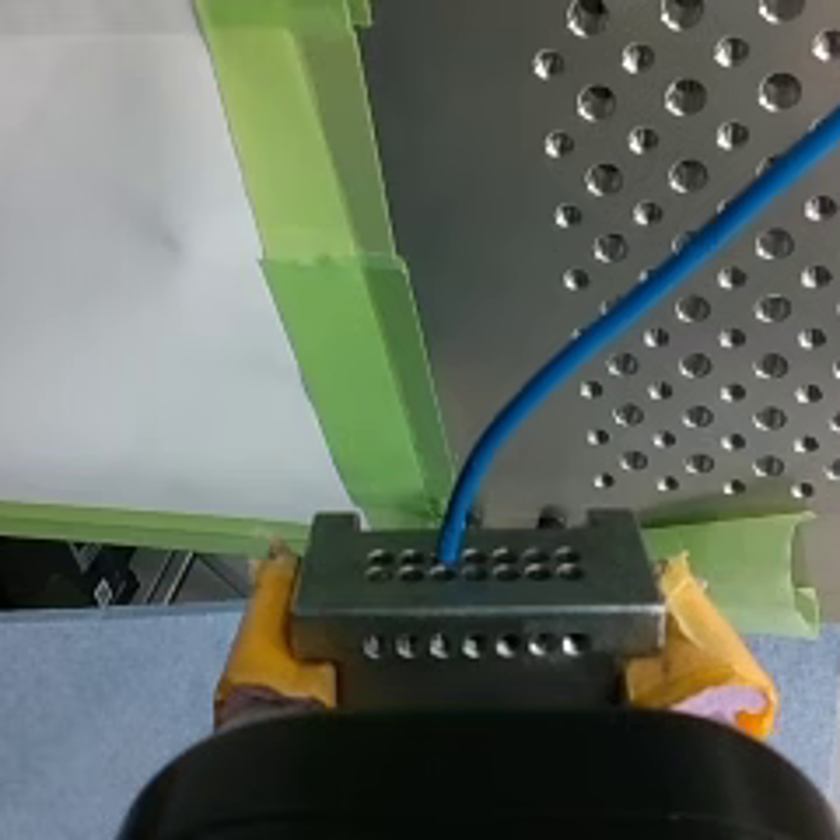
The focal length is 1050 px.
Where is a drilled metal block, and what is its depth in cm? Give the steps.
Pixel: (547, 596)
Endpoints: (298, 589), (652, 585)
Span in the image = √((652 − 298)² + (589 − 585)²) = 354 px
True span ≈ 4.0 cm
Distance from the camera = focal length × true span ÷ span in the image = 1050 × 4.0 ÷ 354 = 11.9 cm
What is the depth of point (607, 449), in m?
0.330
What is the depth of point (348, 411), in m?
0.345
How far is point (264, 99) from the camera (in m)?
0.266
